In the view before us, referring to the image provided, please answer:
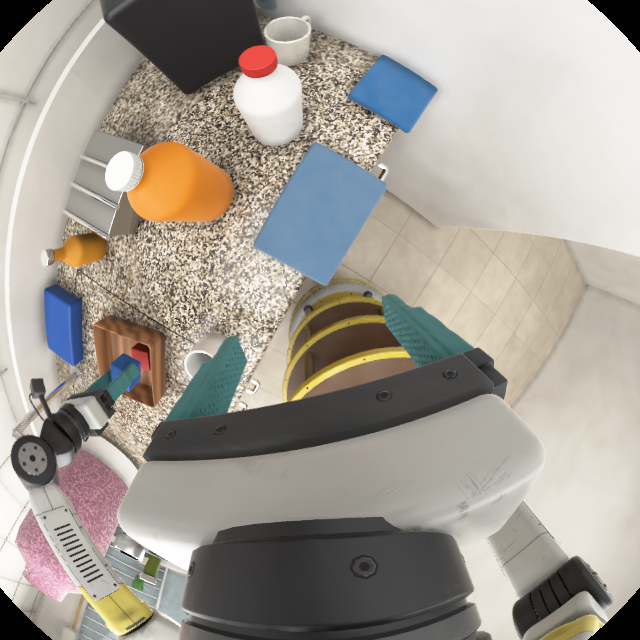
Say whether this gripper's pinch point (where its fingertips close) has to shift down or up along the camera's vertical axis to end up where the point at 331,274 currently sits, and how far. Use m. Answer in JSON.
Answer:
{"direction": "up", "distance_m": 0.092}

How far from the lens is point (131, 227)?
390 mm

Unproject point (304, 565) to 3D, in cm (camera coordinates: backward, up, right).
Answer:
(-2.3, -3.4, -0.2)

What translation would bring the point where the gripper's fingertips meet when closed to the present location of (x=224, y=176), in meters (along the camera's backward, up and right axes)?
(-0.166, 0.247, -0.153)

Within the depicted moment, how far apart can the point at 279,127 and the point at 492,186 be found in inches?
24.70

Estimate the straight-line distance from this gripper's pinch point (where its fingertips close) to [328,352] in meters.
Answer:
0.610

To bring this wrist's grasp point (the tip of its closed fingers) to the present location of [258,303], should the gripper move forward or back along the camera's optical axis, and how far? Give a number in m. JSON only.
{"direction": "forward", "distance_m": 0.300}

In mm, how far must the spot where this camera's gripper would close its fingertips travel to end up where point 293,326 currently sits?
1083

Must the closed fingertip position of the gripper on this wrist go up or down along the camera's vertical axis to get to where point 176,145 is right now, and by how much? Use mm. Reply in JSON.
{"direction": "up", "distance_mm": 220}

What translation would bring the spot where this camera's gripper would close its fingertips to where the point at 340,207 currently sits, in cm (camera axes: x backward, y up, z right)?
(-23.1, 20.8, 4.3)

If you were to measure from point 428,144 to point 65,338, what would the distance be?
45.68 inches

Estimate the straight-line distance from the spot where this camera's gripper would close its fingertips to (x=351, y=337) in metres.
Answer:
0.598

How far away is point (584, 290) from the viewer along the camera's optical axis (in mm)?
1481

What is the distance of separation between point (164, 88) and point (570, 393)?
2.933m

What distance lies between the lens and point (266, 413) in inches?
2.83

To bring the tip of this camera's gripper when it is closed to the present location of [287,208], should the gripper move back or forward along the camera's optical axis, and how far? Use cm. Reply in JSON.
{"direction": "forward", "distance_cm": 22.7}

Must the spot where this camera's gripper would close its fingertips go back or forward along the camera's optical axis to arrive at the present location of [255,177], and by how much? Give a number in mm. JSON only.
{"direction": "forward", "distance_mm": 215}

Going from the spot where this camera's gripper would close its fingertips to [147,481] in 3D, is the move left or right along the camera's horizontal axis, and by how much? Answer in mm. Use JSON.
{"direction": "left", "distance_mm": 42}

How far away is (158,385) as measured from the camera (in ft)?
1.622

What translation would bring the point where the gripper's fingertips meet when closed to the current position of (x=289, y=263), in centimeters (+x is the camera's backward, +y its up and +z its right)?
(-26.2, 11.1, -4.9)
